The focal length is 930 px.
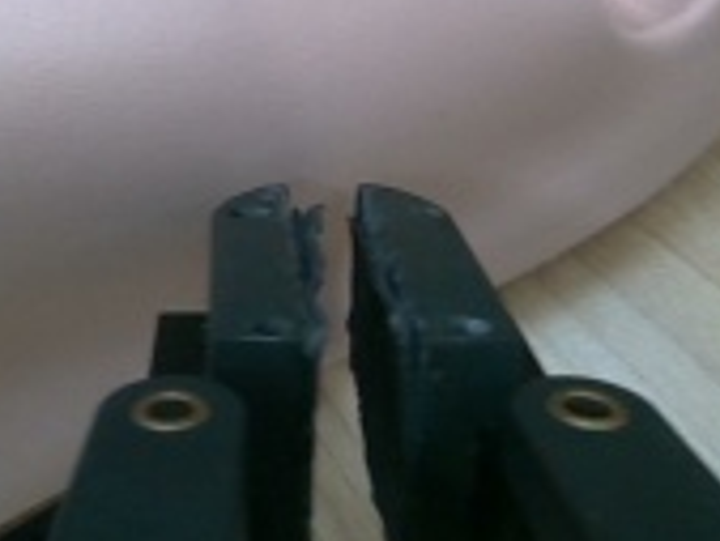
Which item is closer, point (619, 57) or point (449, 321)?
point (449, 321)

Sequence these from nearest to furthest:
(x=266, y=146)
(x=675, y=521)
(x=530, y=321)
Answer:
(x=675, y=521)
(x=266, y=146)
(x=530, y=321)

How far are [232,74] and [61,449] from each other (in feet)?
0.171

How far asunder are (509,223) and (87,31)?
64 mm

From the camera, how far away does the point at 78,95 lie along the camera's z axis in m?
0.104

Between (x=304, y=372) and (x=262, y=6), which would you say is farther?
(x=262, y=6)

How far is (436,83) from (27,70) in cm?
4.9

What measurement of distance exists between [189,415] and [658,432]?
0.035 metres

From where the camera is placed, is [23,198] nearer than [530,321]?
Yes

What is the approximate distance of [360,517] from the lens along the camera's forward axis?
0.461 ft

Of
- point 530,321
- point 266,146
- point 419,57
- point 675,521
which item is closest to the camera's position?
point 675,521

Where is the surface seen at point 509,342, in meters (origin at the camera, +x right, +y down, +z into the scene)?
(0.012, 0.006, 0.078)

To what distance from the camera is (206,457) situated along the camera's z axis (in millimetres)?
66

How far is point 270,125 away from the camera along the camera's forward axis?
9.7 centimetres

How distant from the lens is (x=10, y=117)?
102 mm

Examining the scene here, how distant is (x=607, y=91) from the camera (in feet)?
0.447

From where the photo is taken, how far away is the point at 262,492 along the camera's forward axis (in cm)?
7.8

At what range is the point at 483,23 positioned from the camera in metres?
0.123

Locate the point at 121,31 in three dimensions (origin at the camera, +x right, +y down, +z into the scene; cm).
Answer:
(-2.8, -2.8, 10.6)

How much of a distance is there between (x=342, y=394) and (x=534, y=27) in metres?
0.059

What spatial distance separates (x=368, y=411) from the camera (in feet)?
0.296

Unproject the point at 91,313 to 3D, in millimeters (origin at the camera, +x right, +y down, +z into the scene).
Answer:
(-30, 5, 100)
